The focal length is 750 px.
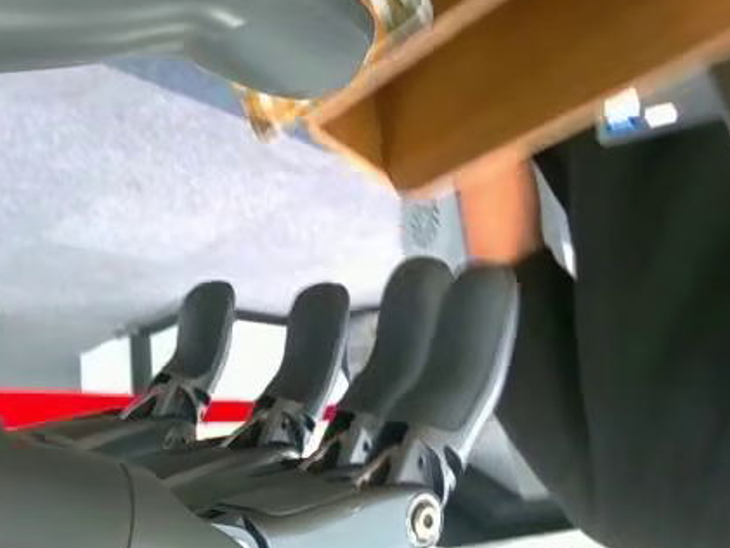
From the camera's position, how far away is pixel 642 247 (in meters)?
0.681

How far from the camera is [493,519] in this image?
97.2 centimetres

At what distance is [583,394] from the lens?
2.257 feet

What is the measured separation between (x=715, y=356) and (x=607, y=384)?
0.306 feet

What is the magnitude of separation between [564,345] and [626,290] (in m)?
0.077

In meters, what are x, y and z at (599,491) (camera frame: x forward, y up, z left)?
(0.678, -0.202, -0.216)

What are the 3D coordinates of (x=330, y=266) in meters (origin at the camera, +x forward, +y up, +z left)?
(3.104, 0.028, 0.143)

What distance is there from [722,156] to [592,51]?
0.576 meters

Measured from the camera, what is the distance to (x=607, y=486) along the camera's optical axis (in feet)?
2.205

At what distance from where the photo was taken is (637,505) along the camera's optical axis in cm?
65.7

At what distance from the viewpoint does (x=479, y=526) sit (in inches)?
37.89

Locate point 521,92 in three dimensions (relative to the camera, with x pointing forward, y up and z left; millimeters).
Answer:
(164, 39, -34)

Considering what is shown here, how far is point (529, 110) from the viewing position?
16.2 centimetres

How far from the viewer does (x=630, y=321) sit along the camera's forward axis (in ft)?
2.207

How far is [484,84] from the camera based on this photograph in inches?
6.75
